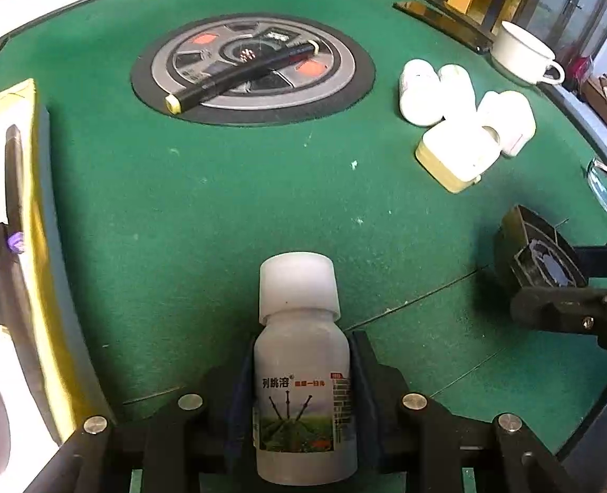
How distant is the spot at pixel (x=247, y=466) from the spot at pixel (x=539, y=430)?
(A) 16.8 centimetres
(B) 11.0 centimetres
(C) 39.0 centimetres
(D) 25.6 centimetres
(A) 16.8 centimetres
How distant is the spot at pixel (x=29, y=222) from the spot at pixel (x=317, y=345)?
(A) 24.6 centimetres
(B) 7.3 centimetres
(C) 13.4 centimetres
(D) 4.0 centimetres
(C) 13.4 centimetres
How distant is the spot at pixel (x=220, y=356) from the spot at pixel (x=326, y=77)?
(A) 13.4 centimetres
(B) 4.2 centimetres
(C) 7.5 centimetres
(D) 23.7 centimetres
(D) 23.7 centimetres
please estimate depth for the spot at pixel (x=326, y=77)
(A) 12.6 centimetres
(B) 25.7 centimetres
(B) 25.7 centimetres
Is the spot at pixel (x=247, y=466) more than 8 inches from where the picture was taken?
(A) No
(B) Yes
(A) No
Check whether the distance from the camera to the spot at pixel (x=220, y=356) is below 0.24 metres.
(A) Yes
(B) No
(A) Yes
